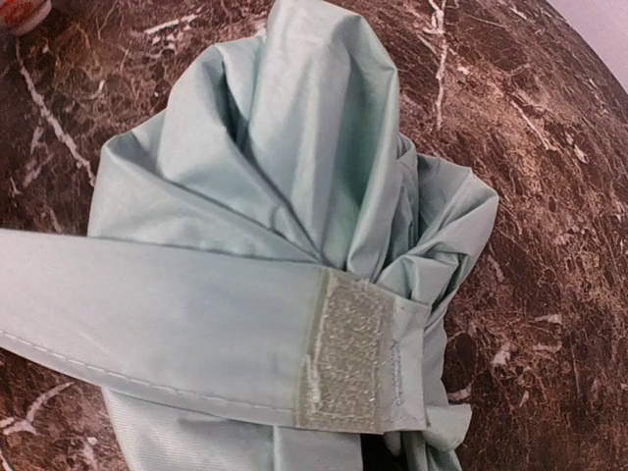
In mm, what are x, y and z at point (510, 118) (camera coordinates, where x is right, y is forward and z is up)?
(138, 188, 79)

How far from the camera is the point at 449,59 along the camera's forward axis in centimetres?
19.7

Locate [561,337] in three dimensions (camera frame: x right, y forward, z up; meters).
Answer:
(0.150, 0.151, -0.059)

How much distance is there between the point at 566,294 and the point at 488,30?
211 millimetres

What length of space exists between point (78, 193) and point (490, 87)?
268 millimetres

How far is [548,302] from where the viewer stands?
15.5cm

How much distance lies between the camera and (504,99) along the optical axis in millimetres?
192

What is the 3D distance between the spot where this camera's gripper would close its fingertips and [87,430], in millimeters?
122

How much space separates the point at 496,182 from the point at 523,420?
13.7 cm

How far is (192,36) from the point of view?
189mm

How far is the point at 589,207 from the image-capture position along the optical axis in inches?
6.88

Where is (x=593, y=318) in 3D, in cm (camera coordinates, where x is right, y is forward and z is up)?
(18.3, 15.4, -5.2)

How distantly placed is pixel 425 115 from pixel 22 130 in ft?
0.87

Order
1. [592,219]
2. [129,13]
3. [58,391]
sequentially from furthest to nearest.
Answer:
[129,13]
[592,219]
[58,391]

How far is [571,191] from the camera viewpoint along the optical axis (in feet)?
0.58

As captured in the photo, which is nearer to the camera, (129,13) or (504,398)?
(504,398)

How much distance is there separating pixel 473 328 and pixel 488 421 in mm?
52

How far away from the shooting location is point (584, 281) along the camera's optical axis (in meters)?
0.16

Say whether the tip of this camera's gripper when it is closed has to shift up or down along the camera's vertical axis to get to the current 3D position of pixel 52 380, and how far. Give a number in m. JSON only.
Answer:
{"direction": "down", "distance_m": 0.023}

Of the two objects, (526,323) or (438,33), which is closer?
(526,323)

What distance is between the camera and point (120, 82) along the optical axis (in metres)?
0.18

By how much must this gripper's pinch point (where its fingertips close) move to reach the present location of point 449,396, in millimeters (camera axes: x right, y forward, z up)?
(70, 47, -26)

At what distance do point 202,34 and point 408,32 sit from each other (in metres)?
0.14

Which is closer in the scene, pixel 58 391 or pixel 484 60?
pixel 58 391

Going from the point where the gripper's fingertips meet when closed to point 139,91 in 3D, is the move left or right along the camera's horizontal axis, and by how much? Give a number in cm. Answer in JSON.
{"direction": "left", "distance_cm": 10.1}

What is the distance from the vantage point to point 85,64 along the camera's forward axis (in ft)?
0.59

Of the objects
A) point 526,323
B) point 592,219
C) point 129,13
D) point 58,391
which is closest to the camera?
point 58,391
